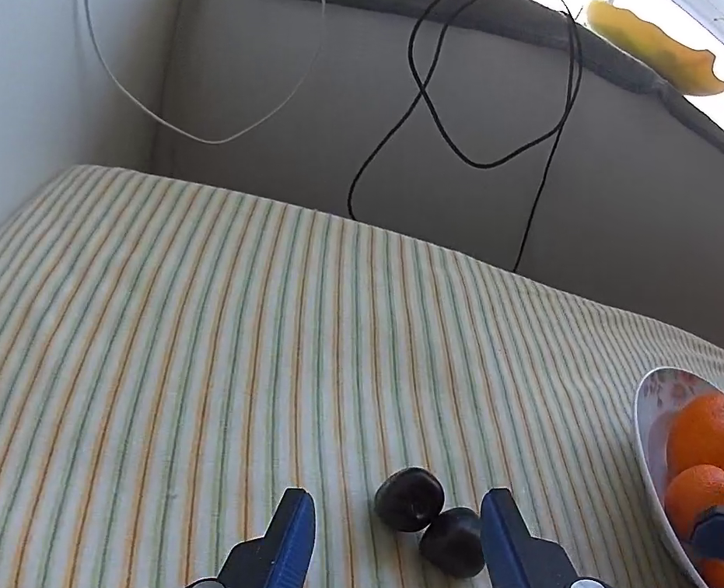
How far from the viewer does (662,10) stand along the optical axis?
0.929 meters

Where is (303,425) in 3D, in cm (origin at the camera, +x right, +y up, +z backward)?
(-2.3, -5.0, -17.7)

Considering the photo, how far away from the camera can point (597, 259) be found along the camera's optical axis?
0.541 metres

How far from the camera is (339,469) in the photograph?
0.167m

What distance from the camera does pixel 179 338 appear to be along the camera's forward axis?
7.45 inches

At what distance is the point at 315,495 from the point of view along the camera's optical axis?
6.08 inches

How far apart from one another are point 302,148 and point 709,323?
0.638 m

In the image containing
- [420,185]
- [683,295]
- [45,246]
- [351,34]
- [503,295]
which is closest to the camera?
[45,246]

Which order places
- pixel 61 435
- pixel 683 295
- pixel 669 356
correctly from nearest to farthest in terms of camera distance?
pixel 61 435 < pixel 669 356 < pixel 683 295

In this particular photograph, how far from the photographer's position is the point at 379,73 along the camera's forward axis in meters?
0.409

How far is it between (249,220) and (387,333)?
0.106 meters

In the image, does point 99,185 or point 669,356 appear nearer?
point 99,185

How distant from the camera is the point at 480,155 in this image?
46.1 cm

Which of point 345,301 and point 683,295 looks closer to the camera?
point 345,301

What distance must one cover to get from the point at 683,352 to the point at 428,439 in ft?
0.935

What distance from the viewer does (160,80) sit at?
39.6 centimetres

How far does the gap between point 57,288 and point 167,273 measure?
5.5cm

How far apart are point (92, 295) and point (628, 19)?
558 millimetres

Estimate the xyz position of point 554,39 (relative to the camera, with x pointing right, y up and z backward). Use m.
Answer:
(0.173, 0.251, -0.381)

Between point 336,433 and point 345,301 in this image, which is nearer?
point 336,433

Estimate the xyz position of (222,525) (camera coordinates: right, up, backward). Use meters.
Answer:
(-0.047, -0.072, -0.135)

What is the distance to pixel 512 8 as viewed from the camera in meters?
0.368

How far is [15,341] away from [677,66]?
59.8 cm
